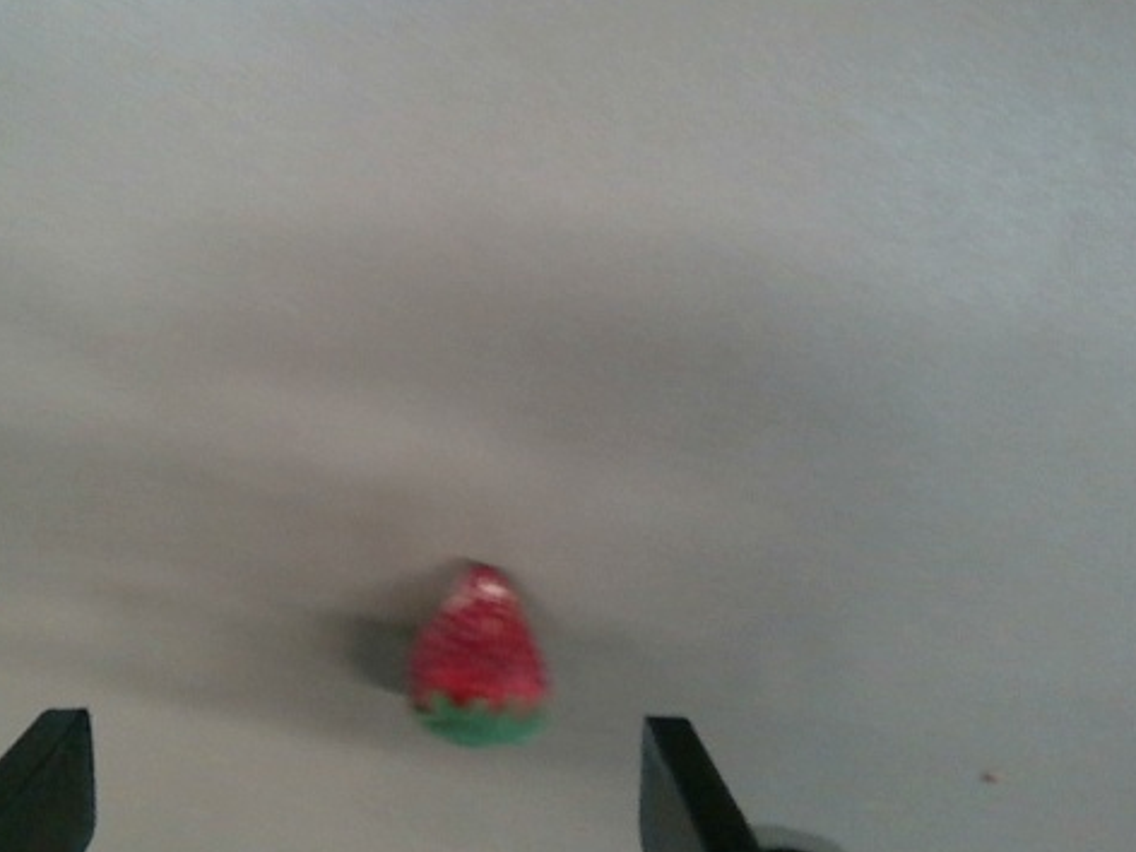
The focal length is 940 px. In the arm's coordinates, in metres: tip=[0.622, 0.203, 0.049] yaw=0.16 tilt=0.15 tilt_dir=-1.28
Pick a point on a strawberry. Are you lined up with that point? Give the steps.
Strawberry: pixel (475, 665)
Going straight down, the gripper lands at: (383, 590)
Error right in the picture ≈ 0.020 m
Error up in the picture ≈ -0.008 m
Picture right, in the arm's axes = (cos(yaw), sin(yaw)) = (cos(0.16), sin(0.16)) = (0.987, 0.159)
Picture up, in the arm's axes = (-sin(yaw), cos(yaw)) = (-0.159, 0.987)
Move = error right × picture right + error up × picture up = 0.020 × (0.987, 0.159) + (-0.008) × (-0.159, 0.987) = (0.021, -0.005) m
Goal = tip + move = (0.622, 0.203) + (0.021, -0.005) = (0.643, 0.198) m
Length of the move = √(0.021² + (-0.005)²) = 0.022 m
Lined up (within 0.02 m)? 0.022 ≥ 0.02, so no
